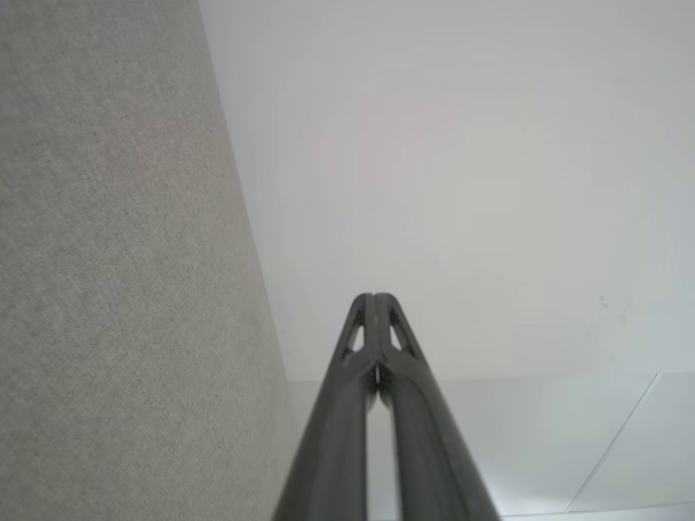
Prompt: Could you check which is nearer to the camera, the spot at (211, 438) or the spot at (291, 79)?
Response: the spot at (211, 438)

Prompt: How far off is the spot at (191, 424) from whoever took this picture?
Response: 27.6cm

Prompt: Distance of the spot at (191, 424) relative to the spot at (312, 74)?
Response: 46.3cm

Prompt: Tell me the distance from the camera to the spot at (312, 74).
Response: 51.0cm

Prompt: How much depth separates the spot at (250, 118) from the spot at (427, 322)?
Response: 22.5cm

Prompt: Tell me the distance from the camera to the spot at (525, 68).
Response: 46.5cm

